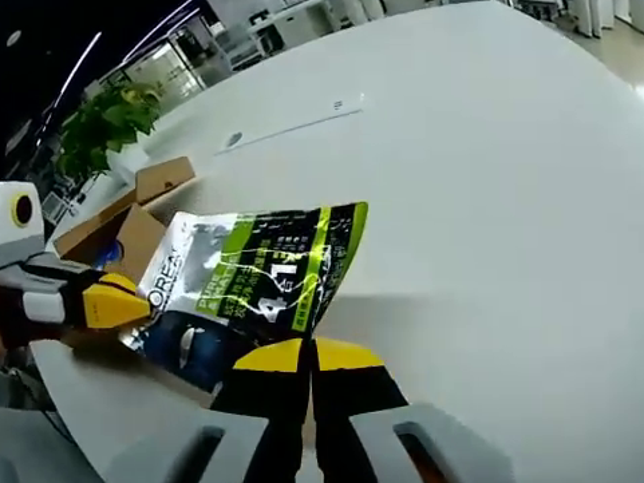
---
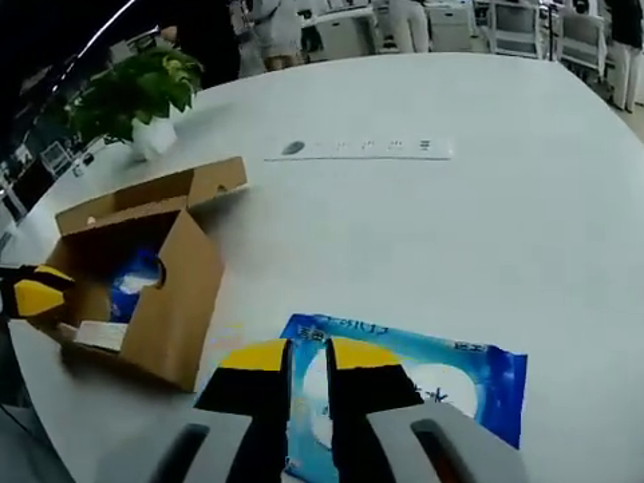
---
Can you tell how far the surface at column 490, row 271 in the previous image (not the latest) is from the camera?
Roughly 6.9 in
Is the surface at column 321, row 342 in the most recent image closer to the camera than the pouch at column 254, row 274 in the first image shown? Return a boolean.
False
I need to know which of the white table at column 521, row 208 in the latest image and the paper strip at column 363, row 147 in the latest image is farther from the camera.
The paper strip
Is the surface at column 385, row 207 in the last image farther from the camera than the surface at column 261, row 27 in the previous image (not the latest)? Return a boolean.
False
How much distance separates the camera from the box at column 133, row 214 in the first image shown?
Roughly 11.1 in
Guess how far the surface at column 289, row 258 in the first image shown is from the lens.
Roughly 6.0 in
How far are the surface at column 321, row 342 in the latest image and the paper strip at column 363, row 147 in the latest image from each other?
Roughly 12.1 in
